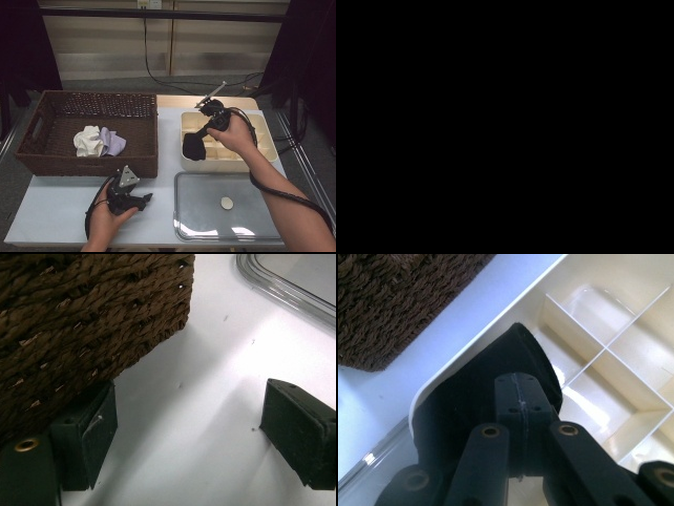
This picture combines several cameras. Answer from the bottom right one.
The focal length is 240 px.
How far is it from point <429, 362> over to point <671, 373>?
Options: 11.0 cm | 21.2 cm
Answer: 21.2 cm
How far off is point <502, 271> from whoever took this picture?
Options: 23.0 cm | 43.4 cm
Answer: 23.0 cm
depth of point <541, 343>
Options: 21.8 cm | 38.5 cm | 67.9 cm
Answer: 21.8 cm
